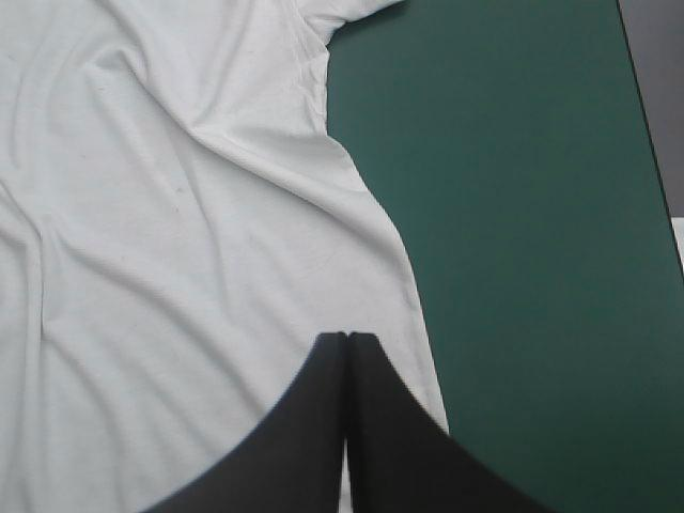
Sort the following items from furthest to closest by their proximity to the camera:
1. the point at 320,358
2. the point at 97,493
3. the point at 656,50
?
1. the point at 656,50
2. the point at 97,493
3. the point at 320,358

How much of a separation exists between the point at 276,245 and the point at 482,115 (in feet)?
0.583

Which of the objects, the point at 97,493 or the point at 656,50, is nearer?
the point at 97,493

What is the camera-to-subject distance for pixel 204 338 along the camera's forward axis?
1.142 ft

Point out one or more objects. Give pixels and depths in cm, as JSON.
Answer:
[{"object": "T-shirt", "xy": [161, 268], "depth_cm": 35.8}]

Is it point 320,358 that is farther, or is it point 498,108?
point 498,108

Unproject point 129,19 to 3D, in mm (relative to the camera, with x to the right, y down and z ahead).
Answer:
(-159, -160, 401)

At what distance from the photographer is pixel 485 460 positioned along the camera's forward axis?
332 millimetres

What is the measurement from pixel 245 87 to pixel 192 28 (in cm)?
6.4

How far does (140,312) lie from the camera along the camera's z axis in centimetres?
35.2

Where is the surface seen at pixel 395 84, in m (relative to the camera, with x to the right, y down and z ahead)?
(0.041, -0.110, 0.396)

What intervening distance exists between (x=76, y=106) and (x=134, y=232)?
0.106m

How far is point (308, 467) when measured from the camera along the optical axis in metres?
0.069

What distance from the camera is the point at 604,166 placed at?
37.7 cm

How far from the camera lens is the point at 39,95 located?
0.386m

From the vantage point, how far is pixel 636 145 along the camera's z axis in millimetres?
381

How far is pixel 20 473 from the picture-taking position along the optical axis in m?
0.324

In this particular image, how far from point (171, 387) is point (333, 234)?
145mm
